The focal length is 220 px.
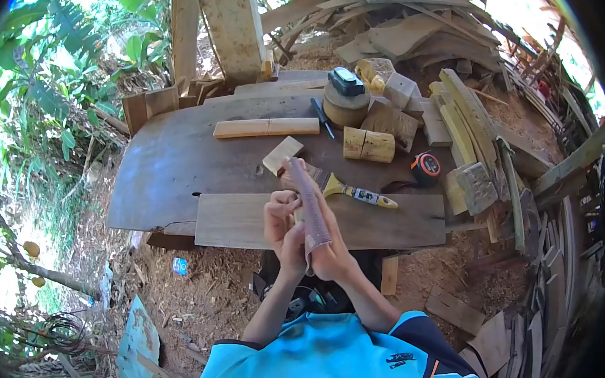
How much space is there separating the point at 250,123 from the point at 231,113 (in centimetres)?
8.2

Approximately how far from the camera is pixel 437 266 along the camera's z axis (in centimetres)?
103.3

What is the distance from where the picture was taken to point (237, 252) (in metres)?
1.11

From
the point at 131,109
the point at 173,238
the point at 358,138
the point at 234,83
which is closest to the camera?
the point at 358,138

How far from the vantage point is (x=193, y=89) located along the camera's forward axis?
2.145 ft

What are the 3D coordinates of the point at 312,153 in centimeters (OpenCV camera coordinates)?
(2.2, -7.5, 44.9)

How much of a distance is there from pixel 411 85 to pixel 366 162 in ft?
0.74

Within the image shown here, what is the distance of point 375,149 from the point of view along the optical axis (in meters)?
0.40

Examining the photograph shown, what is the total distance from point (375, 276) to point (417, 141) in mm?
379

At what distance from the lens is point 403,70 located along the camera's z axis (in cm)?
172.8

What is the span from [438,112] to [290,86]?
1.374 feet

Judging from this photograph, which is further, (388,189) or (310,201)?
(388,189)

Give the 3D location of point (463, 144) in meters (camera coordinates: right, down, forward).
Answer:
(0.374, -0.104, 0.392)

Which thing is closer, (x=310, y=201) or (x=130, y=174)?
(x=310, y=201)

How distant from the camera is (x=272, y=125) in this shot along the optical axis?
0.46 metres

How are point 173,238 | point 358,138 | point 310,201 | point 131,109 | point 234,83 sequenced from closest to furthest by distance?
point 310,201 < point 358,138 < point 131,109 < point 234,83 < point 173,238

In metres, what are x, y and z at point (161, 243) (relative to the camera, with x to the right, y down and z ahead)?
(-0.604, 0.234, 0.771)

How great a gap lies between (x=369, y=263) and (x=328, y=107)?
1.367 feet

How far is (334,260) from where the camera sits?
21.2 centimetres

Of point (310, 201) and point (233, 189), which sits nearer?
point (310, 201)

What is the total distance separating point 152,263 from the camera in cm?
140.2

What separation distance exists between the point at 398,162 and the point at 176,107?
643 mm

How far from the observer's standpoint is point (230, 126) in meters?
0.47
